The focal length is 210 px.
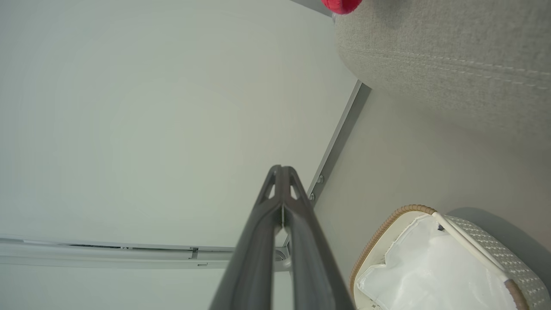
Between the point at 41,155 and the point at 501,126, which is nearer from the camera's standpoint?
the point at 501,126

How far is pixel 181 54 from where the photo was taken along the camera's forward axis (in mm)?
559

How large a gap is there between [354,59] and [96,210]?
3.112ft

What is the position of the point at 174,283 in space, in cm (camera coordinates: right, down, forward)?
(-35.0, 45.1, 72.4)

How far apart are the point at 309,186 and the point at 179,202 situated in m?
0.51

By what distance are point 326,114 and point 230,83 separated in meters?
0.33

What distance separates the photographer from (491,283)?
0.30 metres

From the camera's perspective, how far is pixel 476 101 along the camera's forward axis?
16.2cm

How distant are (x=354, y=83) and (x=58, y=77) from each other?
838 mm

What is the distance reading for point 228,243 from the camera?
3.124 feet

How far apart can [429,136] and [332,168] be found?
0.41 metres

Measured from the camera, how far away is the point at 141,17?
1.651 feet

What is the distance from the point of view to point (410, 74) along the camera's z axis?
0.718 ft

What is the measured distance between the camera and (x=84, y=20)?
480 mm

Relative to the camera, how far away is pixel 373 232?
61.9cm

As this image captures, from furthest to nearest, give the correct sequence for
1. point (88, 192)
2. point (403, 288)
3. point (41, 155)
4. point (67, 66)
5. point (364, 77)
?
1. point (88, 192)
2. point (41, 155)
3. point (67, 66)
4. point (403, 288)
5. point (364, 77)

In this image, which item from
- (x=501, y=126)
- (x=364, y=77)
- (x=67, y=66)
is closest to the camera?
(x=501, y=126)

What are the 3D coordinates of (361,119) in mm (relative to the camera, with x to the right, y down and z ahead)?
(309, -124, 754)

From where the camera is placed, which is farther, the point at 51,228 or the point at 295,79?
the point at 51,228

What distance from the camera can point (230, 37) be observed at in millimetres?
560

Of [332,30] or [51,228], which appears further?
[51,228]

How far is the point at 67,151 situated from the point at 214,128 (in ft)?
1.49

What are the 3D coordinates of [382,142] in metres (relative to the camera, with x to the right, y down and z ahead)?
(0.330, -0.037, 0.642)
